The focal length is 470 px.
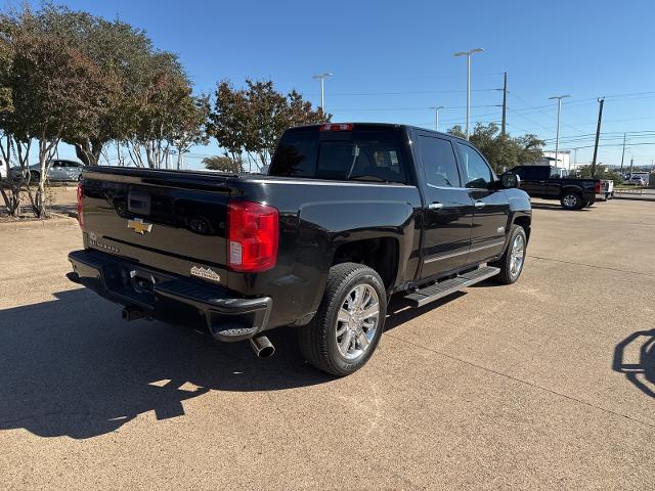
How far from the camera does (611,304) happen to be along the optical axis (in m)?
5.73

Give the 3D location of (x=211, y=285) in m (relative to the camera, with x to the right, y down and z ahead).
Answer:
(-0.73, 0.25, 2.94)

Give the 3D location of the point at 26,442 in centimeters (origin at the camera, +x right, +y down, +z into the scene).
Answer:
(-174, 114, 270)

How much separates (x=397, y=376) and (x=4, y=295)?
4.63m

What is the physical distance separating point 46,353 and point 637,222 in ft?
56.9

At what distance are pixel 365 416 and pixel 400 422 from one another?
23cm

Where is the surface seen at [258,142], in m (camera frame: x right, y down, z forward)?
(-2.69, -4.00, 18.17)

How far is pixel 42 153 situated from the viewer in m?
11.2

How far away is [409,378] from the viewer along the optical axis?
142 inches

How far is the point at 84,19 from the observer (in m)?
20.4

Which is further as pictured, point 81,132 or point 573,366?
point 81,132

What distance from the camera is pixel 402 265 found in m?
4.02

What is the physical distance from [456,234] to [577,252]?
5955 mm

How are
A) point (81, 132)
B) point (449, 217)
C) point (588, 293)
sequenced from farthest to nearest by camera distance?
point (81, 132)
point (588, 293)
point (449, 217)

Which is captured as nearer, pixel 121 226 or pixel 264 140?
pixel 121 226

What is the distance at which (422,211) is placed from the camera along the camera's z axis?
164 inches

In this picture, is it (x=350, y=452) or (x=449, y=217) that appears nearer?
(x=350, y=452)

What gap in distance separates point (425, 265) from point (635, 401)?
190cm

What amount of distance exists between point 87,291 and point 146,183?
3119 millimetres

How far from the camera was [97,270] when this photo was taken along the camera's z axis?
352 centimetres

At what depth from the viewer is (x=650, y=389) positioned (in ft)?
11.6

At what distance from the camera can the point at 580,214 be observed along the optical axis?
18.5m

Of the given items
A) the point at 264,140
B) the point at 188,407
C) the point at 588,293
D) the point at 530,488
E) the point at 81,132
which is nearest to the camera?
the point at 530,488
